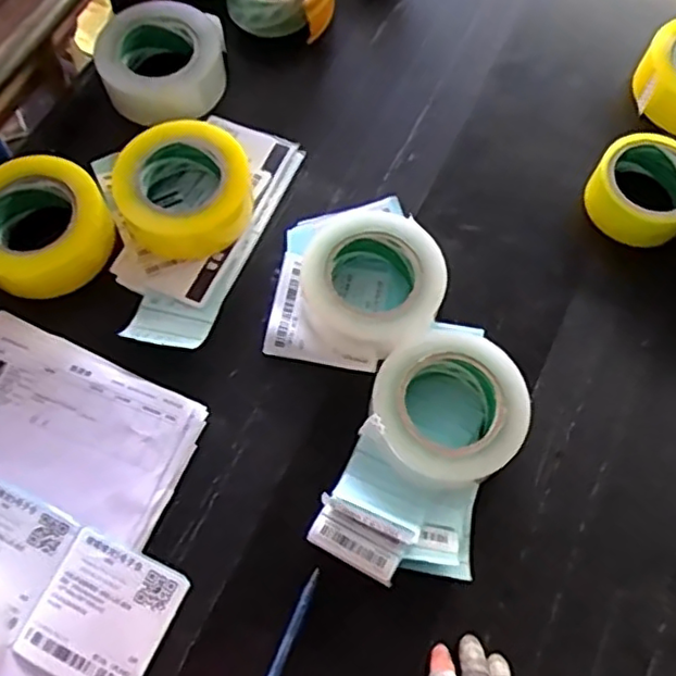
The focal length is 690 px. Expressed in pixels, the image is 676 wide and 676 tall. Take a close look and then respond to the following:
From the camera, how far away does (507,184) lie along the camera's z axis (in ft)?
2.244

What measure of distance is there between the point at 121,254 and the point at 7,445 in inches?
7.67

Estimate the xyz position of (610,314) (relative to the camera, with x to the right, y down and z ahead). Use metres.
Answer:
(0.249, -0.021, 0.628)

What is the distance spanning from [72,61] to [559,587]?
652mm

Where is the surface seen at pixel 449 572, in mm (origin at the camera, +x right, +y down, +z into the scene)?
(84, 177, 519)

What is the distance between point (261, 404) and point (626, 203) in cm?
37.8

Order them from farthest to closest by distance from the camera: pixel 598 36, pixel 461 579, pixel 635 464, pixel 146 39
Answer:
pixel 598 36
pixel 146 39
pixel 635 464
pixel 461 579

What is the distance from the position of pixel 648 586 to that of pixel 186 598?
0.362m

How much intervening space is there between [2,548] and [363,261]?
0.389 meters

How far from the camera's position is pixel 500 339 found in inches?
24.57

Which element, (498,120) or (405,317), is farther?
(498,120)

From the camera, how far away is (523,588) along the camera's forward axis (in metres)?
0.541

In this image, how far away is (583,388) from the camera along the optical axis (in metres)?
0.605

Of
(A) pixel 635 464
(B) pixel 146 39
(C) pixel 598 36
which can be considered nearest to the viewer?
(A) pixel 635 464

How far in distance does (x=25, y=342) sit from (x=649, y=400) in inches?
21.80

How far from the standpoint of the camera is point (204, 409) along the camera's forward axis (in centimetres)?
58.8

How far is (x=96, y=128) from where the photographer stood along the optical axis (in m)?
0.698

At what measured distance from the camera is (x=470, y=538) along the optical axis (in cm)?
54.7

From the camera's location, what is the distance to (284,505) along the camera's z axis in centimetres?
55.6

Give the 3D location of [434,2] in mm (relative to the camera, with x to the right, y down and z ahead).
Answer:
(105, -367, 751)

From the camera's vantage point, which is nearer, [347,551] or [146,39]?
[347,551]

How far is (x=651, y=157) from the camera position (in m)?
0.657
